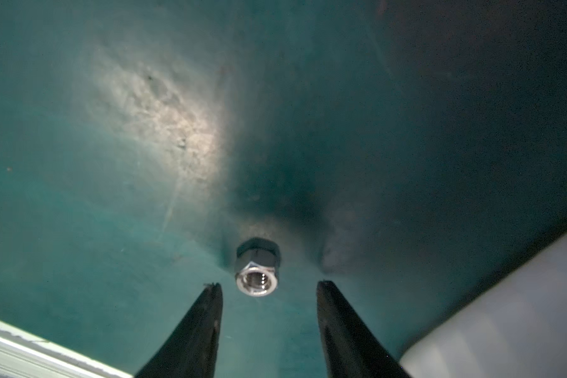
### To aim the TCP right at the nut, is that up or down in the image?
Up

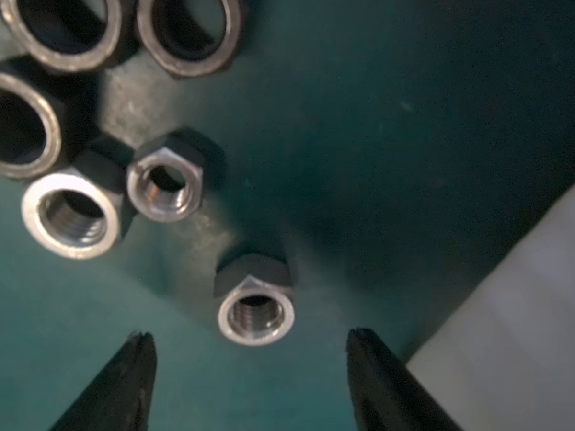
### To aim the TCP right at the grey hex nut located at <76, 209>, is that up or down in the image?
Up

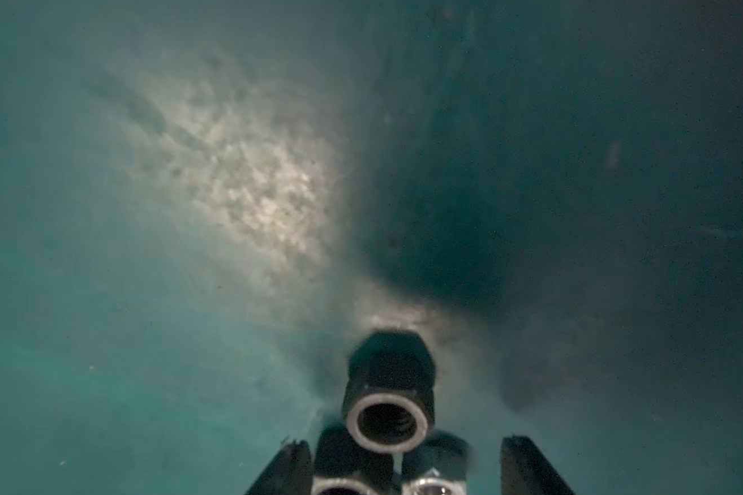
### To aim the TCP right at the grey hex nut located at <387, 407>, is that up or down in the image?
Up

